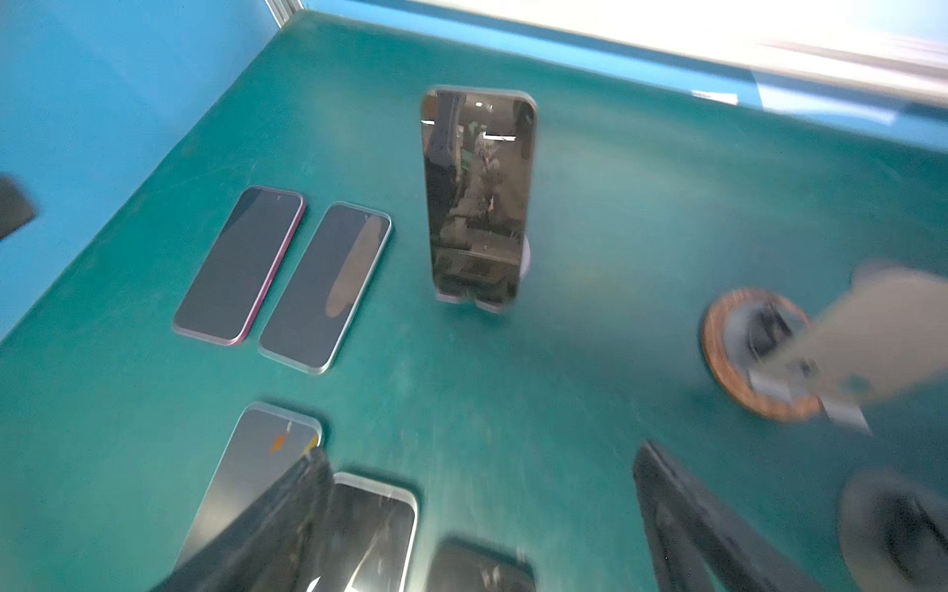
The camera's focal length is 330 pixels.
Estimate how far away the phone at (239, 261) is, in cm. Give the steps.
Actual size ≈ 15.2 cm
Endpoints: (204, 340), (273, 189)
Apparent size = √((273 - 204)² + (340 - 189)²) = 166 px
Distance from the camera = focal length · actual size / apparent size = 330 · 15.2 / 166 = 30.2 cm
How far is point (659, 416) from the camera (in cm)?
25.4
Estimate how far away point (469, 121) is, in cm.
19.5
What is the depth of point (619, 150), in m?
0.355
